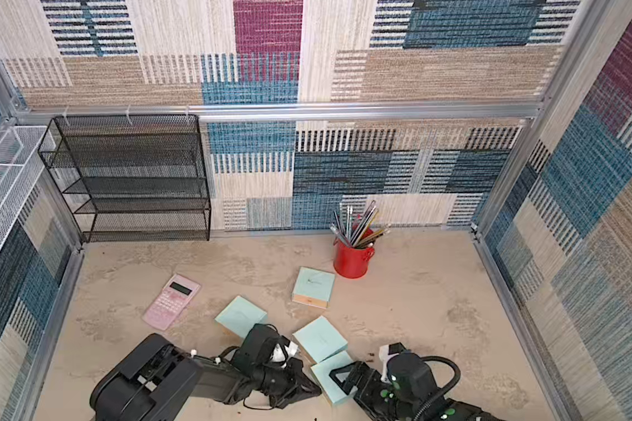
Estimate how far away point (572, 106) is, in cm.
90.0
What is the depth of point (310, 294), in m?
1.057
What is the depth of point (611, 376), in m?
0.813
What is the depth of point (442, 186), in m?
1.168
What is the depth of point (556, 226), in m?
0.956
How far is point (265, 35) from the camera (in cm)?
84.2
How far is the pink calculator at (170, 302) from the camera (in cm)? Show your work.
Endpoints: (152, 326), (189, 277)
Actual size ≈ 15.8 cm
Apparent size = √((189 − 152)² + (326 − 277)²) = 61 px
Focal length ≈ 420 px
Depth = focal length × actual size ÷ apparent size = 420 × 15.8 ÷ 61 = 108.8 cm
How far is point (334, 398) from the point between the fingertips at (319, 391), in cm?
4.1
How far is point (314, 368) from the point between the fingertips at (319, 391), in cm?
5.0
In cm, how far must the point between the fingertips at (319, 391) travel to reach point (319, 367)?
5.1
